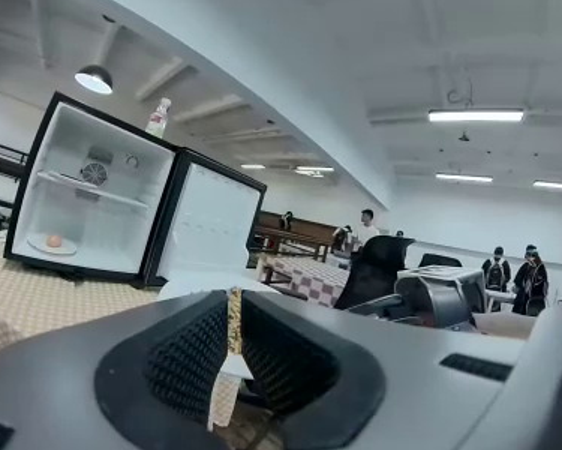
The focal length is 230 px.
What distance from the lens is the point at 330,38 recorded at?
245.1 cm

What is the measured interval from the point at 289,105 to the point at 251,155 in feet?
10.635

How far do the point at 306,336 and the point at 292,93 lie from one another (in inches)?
103.40

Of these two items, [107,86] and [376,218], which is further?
[376,218]

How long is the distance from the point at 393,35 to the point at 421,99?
151.5 centimetres

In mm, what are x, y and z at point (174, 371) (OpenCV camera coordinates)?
(-35, 54, 71)

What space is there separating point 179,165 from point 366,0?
9.557 ft

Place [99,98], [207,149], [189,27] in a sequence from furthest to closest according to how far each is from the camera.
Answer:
[207,149] → [99,98] → [189,27]

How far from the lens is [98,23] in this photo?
5.954 feet

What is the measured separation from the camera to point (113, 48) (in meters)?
2.475

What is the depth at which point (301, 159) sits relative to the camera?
5.372 meters

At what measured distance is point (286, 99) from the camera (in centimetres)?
218.9

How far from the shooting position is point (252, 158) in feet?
17.545

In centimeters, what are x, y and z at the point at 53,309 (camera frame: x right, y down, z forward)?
(-49.1, 22.5, 35.3)

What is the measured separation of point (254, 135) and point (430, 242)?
5.113m

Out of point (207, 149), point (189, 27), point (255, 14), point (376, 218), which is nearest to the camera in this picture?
point (189, 27)

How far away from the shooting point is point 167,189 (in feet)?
2.184

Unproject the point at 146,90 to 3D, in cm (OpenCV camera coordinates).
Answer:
(-277.0, -277.1, 361.6)

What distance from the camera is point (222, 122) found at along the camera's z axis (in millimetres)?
4744

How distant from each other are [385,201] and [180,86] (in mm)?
5494

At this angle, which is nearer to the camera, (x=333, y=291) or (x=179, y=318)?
(x=179, y=318)

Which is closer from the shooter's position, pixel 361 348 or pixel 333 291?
pixel 361 348

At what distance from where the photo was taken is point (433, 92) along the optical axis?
3.080 meters
